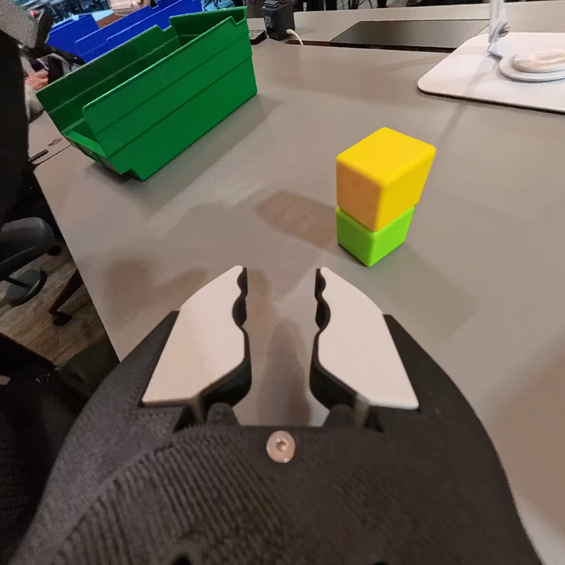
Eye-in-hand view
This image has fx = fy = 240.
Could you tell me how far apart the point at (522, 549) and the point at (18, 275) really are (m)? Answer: roughly 2.266 metres
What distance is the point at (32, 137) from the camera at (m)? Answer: Depth: 0.604 metres.
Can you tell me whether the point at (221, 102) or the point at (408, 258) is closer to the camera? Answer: It's the point at (408, 258).
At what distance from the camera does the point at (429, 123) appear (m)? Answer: Roughly 0.278 metres.
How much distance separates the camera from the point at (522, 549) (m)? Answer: It's 0.041 metres away.
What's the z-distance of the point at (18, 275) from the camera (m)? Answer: About 1.512 metres.
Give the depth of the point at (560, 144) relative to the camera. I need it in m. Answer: 0.220 metres from the camera.
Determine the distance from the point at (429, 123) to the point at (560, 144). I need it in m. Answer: The distance is about 0.118 metres.
